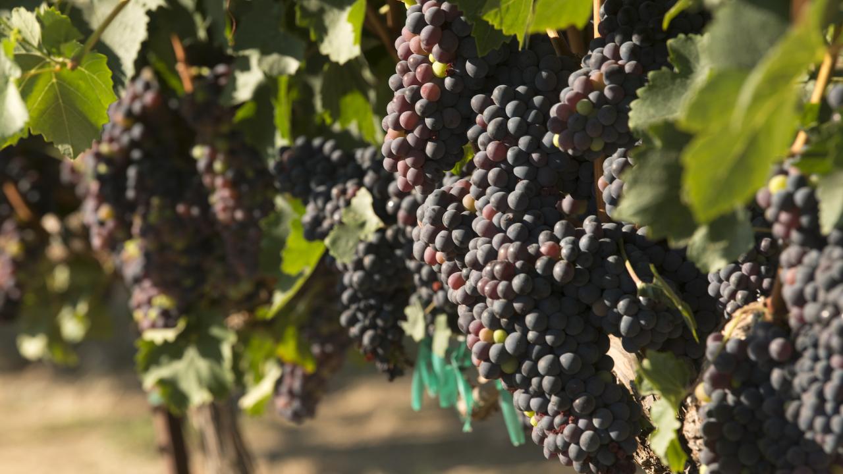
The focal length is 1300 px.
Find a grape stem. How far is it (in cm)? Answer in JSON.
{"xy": [598, 191], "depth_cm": 81.7}
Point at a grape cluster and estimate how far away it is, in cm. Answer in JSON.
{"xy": [176, 201], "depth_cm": 121.2}
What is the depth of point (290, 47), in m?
0.991
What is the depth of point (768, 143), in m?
0.628
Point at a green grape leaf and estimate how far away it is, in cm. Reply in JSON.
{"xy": [289, 255], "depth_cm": 104.8}
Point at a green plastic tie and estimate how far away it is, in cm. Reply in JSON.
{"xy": [510, 416], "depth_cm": 101.5}
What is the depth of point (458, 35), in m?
0.807
